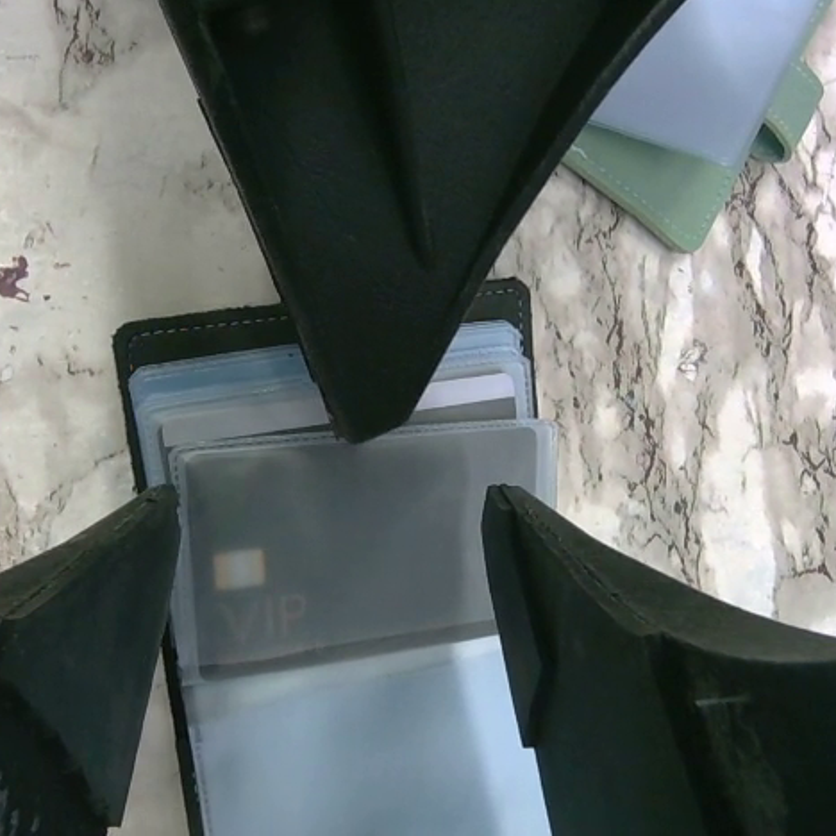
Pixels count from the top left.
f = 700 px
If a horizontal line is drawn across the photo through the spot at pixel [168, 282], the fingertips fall below it.
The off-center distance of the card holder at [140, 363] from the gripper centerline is 4.6cm left.
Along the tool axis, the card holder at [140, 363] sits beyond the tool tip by 3.2cm.
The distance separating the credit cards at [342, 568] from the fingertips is 2.5cm.
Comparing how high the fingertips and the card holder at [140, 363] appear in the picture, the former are lower.
